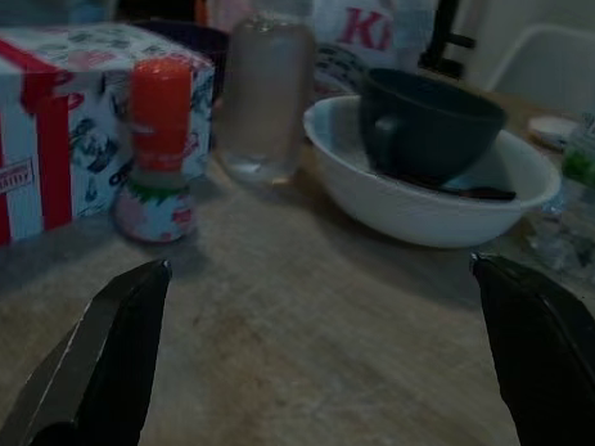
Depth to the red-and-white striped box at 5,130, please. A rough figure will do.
approximately 27 cm
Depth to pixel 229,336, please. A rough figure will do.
approximately 27 cm
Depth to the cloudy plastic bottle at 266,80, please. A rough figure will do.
approximately 37 cm
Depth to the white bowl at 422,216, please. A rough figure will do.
approximately 33 cm
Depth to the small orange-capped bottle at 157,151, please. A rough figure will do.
approximately 30 cm
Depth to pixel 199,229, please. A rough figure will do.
approximately 34 cm
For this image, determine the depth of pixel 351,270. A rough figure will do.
approximately 34 cm
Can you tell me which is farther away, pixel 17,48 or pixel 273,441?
pixel 17,48
